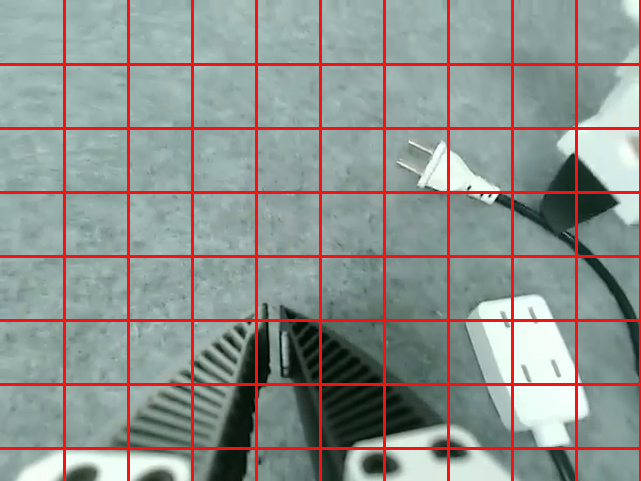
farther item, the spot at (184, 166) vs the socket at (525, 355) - the spot at (184, 166)
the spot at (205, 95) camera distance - 23 cm
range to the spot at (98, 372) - 18 cm
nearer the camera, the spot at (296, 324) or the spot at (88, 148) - the spot at (296, 324)
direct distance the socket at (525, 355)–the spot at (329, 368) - 10 cm
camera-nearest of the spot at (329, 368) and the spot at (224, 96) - the spot at (329, 368)
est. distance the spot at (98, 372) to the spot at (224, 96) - 14 cm
